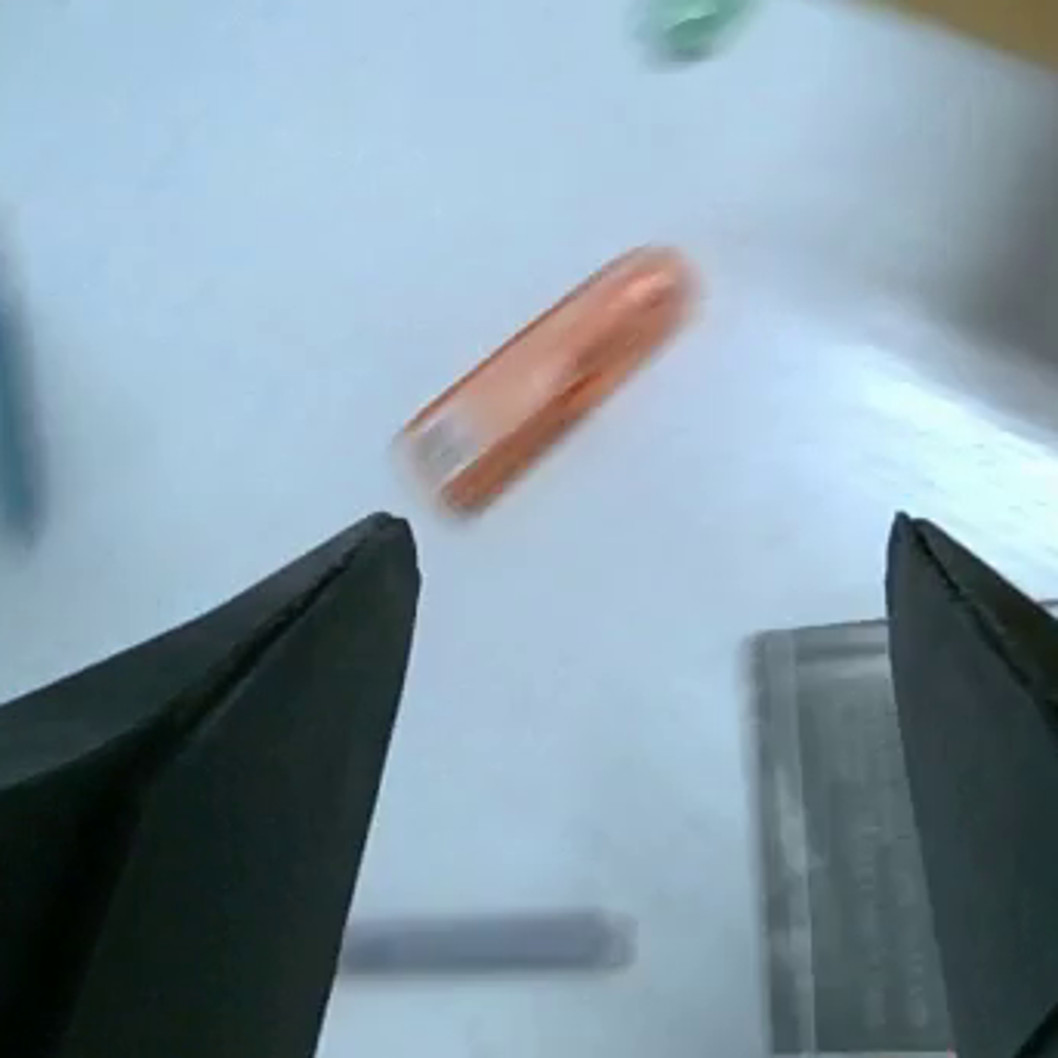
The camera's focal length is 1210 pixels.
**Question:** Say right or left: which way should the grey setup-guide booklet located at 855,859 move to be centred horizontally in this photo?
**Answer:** left

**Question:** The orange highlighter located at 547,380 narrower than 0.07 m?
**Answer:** yes

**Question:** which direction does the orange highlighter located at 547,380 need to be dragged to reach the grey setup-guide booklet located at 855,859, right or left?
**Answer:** right

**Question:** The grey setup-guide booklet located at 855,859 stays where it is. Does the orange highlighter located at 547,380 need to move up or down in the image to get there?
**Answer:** down

